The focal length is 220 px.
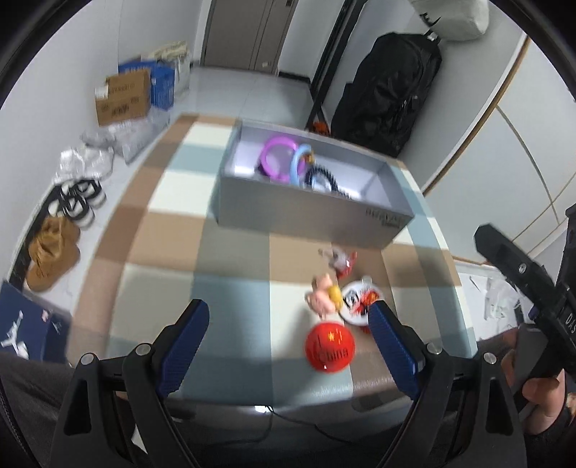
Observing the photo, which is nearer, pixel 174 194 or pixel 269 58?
pixel 174 194

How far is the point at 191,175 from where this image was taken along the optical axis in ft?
0.752

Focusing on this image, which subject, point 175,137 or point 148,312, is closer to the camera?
point 148,312

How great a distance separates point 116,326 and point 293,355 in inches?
5.51

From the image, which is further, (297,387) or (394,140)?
(394,140)

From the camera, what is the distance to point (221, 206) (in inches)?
7.10

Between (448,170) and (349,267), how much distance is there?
450mm

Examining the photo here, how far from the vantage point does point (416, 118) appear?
0.468m

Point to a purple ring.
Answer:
[276,158]

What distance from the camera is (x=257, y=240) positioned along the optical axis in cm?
20.5

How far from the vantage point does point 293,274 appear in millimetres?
195

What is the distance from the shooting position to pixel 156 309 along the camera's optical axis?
0.471 feet

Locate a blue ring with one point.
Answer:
(299, 164)

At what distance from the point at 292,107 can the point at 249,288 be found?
1650 mm

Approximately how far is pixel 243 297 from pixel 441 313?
0.228 metres

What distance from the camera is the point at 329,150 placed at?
0.238 m

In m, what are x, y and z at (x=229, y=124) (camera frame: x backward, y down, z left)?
(-0.314, -0.198, 0.094)

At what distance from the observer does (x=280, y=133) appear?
8.65 inches

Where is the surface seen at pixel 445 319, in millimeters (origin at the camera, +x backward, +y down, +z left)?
(-208, 90, -192)
